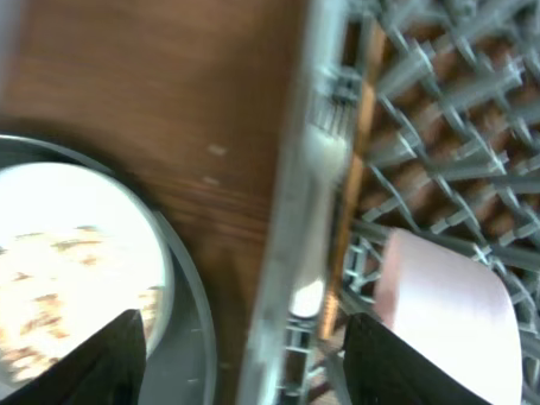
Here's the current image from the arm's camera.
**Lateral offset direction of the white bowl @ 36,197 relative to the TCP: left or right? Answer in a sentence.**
For alignment with the white bowl @ 36,197, the direction of travel is left.

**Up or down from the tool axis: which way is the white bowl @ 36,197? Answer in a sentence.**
In gripper coordinates, pointing straight at the white bowl @ 36,197 requires the gripper to move down.

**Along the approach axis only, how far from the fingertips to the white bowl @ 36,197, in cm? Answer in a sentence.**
The white bowl @ 36,197 lies ahead of the gripper tips, along the gripper axis, by 20.9 centimetres.

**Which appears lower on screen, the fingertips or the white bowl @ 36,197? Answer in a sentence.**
The fingertips are lower in the picture.

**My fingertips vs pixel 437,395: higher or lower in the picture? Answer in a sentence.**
In the picture, the fingertips appear higher than pixel 437,395.

